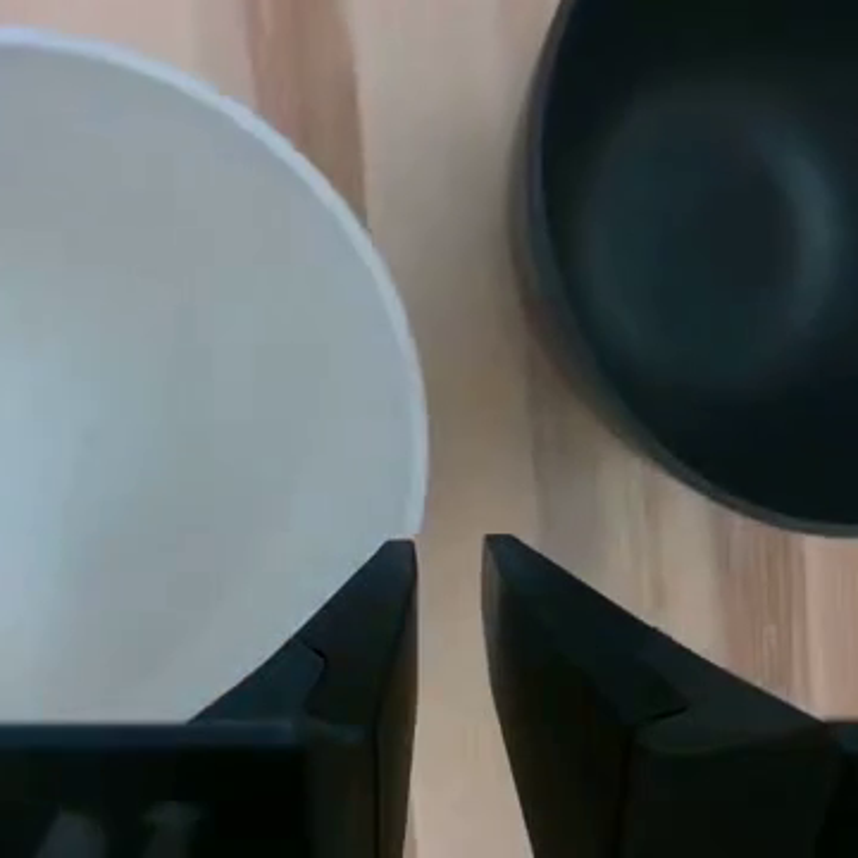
What's the distance between the gripper's fingertips and the black bowl @ (825, 177) (cm)? Answer in a sentence. -> Measured at the fingertips, my distance to the black bowl @ (825, 177) is 18.7 cm.
Which side would I find the white bowl @ (15, 403) on relative to my fingers, left or right? Answer in a sentence. -> Relative to the end effector, the white bowl @ (15, 403) falls on the left.
What's the distance to the white bowl @ (15, 403) from the camera position (cm)? Answer in a sentence. -> The camera is separated from the white bowl @ (15, 403) by 19.6 cm.
